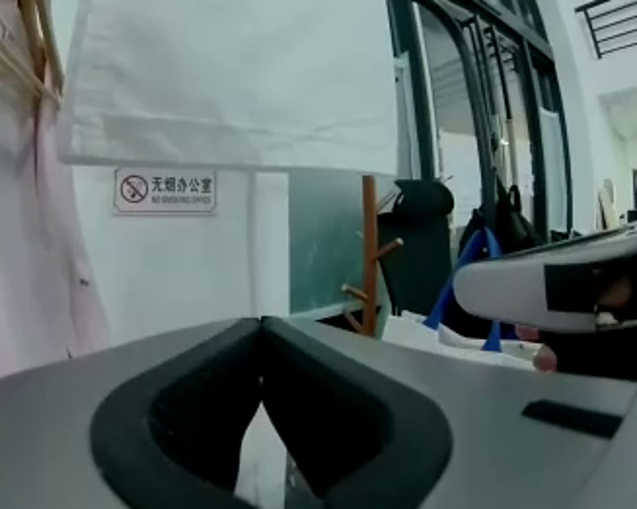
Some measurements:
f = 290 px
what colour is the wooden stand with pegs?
It's a reddish brown.
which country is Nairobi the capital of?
Kenya
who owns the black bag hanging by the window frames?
can't tell from the photo
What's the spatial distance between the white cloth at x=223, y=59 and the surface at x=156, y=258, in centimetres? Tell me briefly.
It comes to 50.1 centimetres.
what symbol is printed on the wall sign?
a crossed-out cigarette in a circle
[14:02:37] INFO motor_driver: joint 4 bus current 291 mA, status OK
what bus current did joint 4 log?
291 mA
